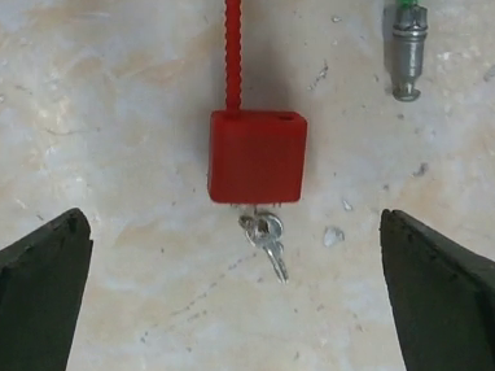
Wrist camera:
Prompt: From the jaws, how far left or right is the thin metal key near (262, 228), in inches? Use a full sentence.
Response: Seen from the wrist camera, the thin metal key near (262, 228) is offset from the fingertips by 0.4 in to the right.

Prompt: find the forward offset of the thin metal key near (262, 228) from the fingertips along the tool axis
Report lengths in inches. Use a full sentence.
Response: For the fingertips to be even with the thin metal key near (262, 228), the arm must advance 1.2 in.

